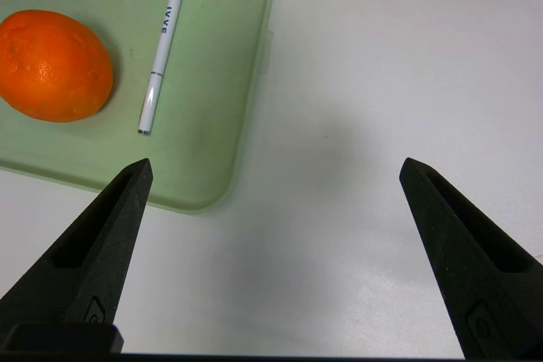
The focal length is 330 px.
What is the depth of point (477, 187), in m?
0.21
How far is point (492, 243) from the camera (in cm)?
7.7
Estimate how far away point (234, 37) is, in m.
0.24
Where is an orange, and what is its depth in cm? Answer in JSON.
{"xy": [49, 66], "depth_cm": 19.9}
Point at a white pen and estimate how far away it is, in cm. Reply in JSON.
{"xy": [156, 78], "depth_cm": 24.6}
